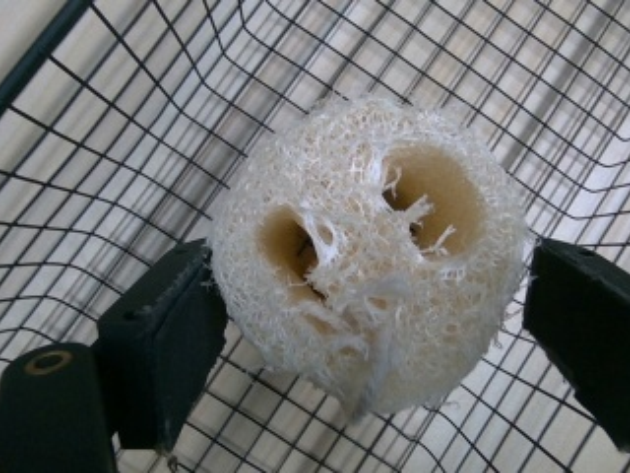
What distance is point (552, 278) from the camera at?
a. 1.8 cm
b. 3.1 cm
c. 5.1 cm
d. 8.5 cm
d.

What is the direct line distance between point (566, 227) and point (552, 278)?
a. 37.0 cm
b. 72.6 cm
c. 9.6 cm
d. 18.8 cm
c.

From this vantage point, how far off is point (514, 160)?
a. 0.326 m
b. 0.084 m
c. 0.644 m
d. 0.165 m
d.

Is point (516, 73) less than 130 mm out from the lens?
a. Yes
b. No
b.

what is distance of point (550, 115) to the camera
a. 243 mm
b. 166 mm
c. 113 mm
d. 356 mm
b.

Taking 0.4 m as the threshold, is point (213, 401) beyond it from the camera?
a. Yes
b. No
b.

